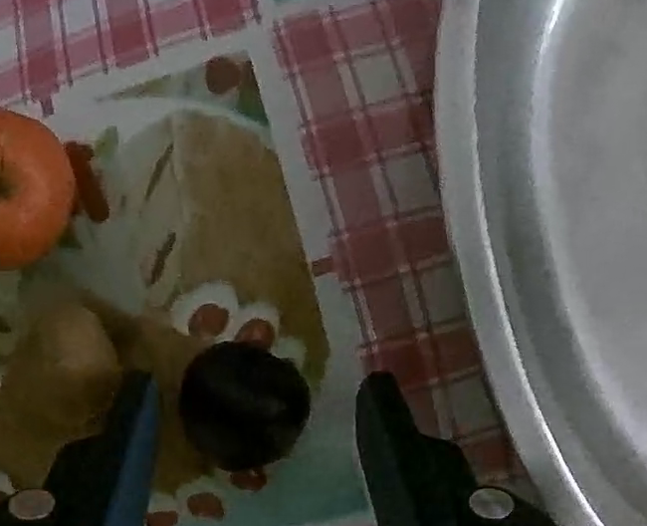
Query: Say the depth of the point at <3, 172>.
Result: 117 millimetres
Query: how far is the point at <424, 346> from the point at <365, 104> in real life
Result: 58 millimetres
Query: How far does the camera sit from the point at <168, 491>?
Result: 136 millimetres
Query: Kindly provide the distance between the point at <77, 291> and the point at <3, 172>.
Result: 37 millimetres
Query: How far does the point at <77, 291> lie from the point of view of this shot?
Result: 143 millimetres
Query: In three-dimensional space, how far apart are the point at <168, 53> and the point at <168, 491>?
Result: 110 millimetres
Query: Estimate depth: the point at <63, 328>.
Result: 123 millimetres
